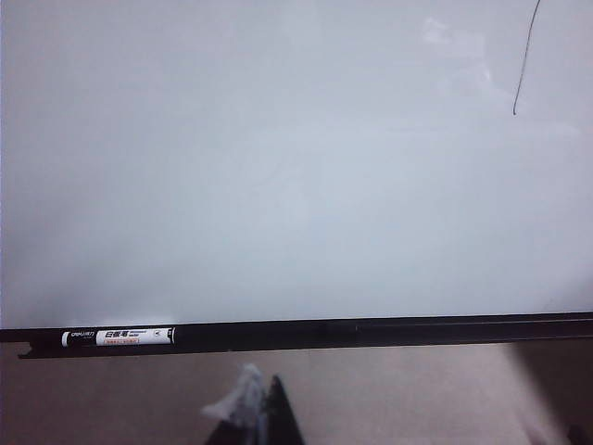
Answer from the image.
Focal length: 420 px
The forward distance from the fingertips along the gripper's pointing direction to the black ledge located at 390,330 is 11.1 inches.
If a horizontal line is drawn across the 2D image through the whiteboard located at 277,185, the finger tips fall below it.
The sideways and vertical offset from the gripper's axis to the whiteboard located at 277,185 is 0.7 inches to the left and 3.0 inches down.
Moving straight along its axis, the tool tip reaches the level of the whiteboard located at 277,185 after 11.4 inches.
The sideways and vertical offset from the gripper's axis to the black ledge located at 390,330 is 4.0 inches to the right and 9.7 inches down.
